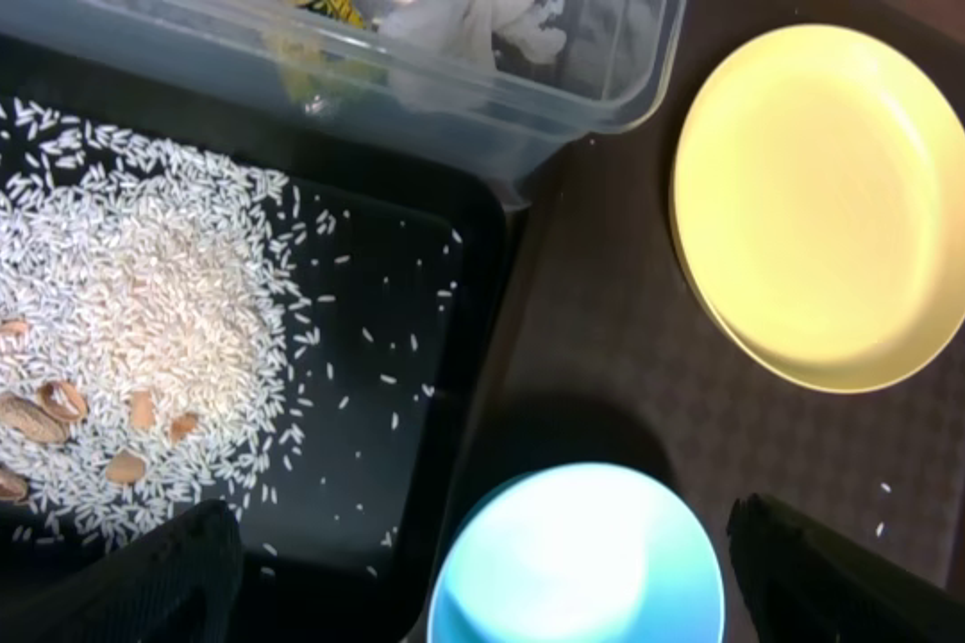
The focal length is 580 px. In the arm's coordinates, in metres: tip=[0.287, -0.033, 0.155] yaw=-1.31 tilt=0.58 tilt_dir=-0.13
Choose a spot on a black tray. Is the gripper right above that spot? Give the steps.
Black tray: at (415, 449)
Going straight down, the gripper lands at: (389, 429)
Offset right in the picture: about 0.011 m
Offset up in the picture: about -0.009 m
Picture right, in the arm's axes = (cos(yaw), sin(yaw)) = (cos(-1.31), sin(-1.31)) = (0.258, -0.966)
Picture up, in the arm's axes = (-sin(yaw), cos(yaw)) = (0.966, 0.258)
Move = offset right * picture right + offset up * picture up = 0.011 * (0.258, -0.966) + (-0.009) * (0.966, 0.258) = (-0.006, -0.013) m
Target = tip + move = (0.287, -0.033) + (-0.006, -0.013) = (0.281, -0.046) m
Distance to move = sqrt((-0.006)^2 + (-0.013)^2) = 0.014 m
Lined up (within 0.02 m)? 0.014 < 0.02, so yes
